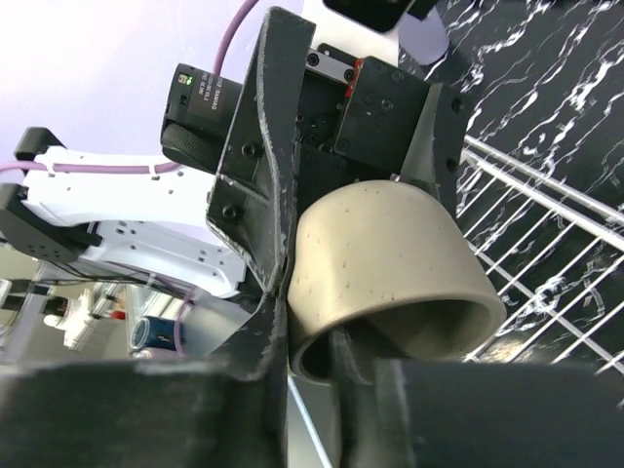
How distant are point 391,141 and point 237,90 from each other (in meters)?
0.112

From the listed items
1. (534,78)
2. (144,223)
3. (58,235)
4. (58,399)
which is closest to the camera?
(58,399)

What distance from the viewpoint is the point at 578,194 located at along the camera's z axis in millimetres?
415

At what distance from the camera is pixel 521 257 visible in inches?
17.09

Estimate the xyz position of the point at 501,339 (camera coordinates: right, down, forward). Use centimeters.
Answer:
(20.4, 11.2, 41.7)

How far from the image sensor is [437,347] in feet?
0.440

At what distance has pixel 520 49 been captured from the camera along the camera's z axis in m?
0.539

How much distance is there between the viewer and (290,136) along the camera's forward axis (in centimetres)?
14.5

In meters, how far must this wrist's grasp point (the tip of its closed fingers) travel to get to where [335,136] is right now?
0.084

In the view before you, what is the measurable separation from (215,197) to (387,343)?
11.7 centimetres

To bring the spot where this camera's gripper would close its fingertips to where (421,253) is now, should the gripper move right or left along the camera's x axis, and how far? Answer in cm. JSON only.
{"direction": "right", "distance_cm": 2.9}

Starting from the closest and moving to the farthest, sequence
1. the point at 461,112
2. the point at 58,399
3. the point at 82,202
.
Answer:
1. the point at 58,399
2. the point at 461,112
3. the point at 82,202

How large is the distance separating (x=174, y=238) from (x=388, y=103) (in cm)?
37.4

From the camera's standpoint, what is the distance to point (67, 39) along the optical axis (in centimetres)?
57.6

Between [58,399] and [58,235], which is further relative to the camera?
[58,235]

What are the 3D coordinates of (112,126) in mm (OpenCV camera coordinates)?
(-359, -198, 669)

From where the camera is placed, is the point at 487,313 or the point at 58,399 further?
the point at 487,313

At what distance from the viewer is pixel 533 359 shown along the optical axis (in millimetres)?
388

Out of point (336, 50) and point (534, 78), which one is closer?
point (336, 50)

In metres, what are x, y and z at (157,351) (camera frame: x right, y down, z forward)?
(-0.342, 0.245, 0.821)

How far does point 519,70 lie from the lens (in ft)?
1.730

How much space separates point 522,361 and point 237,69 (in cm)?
64.3

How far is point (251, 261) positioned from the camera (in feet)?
0.466

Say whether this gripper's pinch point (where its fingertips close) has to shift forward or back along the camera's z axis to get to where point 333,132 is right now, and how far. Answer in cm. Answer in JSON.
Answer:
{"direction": "forward", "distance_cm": 5.2}

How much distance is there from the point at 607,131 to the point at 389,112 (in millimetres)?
371

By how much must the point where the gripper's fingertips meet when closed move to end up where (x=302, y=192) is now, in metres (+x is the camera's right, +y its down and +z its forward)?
(-0.005, -0.042, 0.043)

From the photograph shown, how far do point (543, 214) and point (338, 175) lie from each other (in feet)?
1.139
